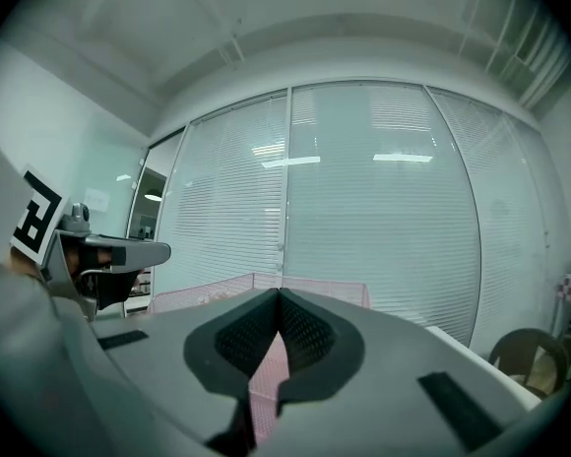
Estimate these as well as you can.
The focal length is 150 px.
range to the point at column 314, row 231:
70.1 centimeters
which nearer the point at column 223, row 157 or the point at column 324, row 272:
the point at column 324, row 272
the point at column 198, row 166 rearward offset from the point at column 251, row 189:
17.2 centimeters
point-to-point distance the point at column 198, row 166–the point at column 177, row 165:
31.4 centimeters
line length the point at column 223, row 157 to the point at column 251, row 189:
39.1 centimeters
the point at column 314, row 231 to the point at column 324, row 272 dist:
19.2 centimeters
